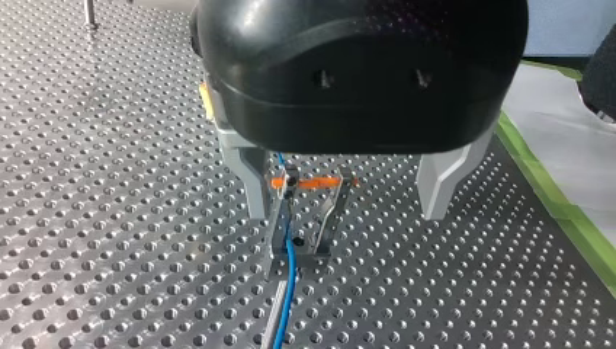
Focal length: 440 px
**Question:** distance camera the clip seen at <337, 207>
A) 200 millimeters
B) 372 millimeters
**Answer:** A)

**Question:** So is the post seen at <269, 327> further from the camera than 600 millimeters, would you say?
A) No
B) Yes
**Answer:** A)

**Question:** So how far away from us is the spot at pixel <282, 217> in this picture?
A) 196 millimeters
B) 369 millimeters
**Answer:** A)

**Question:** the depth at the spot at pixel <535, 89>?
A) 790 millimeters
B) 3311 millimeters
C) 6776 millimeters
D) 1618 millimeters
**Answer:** A)

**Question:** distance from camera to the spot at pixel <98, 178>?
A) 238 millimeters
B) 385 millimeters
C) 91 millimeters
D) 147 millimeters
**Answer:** B)

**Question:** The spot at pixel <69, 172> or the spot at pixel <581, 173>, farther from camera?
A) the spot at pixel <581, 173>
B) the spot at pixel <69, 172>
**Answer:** A)

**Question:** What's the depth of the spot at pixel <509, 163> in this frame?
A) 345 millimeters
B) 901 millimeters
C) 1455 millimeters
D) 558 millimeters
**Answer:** D)

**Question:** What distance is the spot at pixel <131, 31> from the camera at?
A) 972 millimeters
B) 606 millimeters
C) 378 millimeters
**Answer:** B)

